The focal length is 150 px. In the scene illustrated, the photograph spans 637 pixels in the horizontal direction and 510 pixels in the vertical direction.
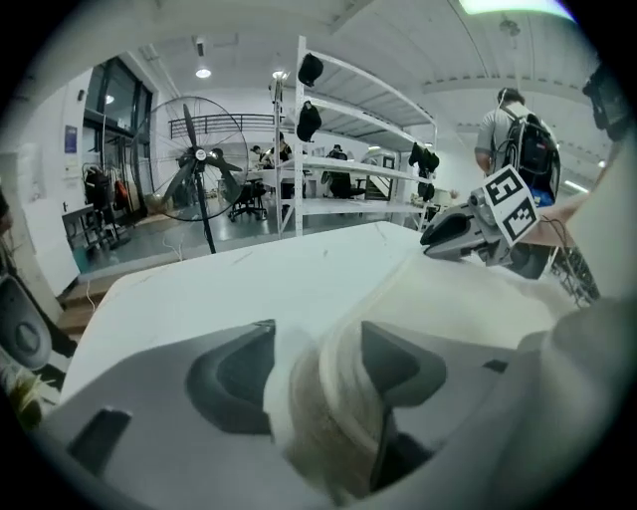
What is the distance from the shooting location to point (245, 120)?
454.9 centimetres

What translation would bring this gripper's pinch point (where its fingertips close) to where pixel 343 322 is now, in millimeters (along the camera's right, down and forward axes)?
(16, 12, 21)

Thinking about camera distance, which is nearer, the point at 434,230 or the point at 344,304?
the point at 344,304

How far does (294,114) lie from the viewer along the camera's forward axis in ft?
2.621

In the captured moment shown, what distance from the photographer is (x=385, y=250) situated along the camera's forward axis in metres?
0.276

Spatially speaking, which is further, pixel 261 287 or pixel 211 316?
pixel 261 287

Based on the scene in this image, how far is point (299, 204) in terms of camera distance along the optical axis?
3.368ft

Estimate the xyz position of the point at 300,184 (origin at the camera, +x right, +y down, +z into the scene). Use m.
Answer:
(-0.119, -0.454, 0.972)

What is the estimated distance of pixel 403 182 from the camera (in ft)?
6.870

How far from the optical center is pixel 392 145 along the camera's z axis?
5.366 feet

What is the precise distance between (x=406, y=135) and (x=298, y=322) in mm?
1922

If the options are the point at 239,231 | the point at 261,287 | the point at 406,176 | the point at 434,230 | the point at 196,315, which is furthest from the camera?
the point at 239,231

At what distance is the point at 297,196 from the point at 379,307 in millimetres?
982

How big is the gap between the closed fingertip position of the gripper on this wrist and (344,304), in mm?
47

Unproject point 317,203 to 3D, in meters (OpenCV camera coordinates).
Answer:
(-0.006, -0.444, 1.364)

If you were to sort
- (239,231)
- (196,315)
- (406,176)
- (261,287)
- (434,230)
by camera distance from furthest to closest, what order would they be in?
(239,231), (406,176), (434,230), (261,287), (196,315)

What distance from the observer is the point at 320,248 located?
0.899 ft

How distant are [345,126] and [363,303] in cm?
166.9

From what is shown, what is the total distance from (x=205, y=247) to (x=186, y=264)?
148.4 cm

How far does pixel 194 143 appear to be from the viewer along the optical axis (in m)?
0.607

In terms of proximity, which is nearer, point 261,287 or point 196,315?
point 196,315

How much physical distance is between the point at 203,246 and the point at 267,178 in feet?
3.987

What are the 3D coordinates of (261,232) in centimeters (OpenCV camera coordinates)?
(-65.9, -22.0, 169.2)

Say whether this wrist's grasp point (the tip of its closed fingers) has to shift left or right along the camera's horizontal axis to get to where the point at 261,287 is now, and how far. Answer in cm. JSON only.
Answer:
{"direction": "left", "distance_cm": 7.5}

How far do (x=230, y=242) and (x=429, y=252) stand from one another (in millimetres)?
1646

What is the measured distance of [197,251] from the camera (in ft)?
4.300

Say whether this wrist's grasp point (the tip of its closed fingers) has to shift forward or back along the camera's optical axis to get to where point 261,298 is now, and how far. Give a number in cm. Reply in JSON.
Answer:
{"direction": "forward", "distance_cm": 4.4}
